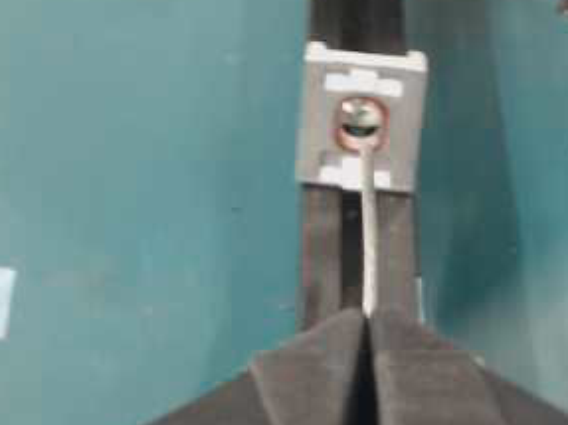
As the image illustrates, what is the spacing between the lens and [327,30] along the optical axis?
24.8 centimetres

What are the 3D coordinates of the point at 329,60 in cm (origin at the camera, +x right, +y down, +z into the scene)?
(0.7, -2.3, 20.0)

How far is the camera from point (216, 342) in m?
0.241

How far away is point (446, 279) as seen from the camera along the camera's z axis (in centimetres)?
25.5

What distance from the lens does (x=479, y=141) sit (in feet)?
0.935

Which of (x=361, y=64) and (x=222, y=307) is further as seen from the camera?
(x=222, y=307)

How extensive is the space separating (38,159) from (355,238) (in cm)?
8.9

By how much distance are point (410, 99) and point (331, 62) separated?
0.014 meters

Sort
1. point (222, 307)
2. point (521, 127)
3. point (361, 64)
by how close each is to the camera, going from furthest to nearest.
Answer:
1. point (521, 127)
2. point (222, 307)
3. point (361, 64)

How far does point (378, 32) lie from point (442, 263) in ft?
0.157

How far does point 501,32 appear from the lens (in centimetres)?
31.4

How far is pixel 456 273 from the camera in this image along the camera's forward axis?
256 mm

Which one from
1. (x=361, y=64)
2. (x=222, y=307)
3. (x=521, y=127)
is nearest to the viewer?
(x=361, y=64)

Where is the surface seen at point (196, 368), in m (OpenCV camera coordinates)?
(-0.016, 0.029, 0.236)

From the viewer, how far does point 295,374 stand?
11.7 centimetres

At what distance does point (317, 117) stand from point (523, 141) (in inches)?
3.59

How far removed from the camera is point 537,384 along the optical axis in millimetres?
237

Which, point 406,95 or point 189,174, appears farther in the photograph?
point 189,174

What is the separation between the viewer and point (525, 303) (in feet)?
0.823

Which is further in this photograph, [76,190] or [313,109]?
[76,190]

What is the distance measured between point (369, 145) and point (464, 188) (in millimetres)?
68

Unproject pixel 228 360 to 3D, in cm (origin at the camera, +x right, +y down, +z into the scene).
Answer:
(-1.0, 2.7, 23.8)
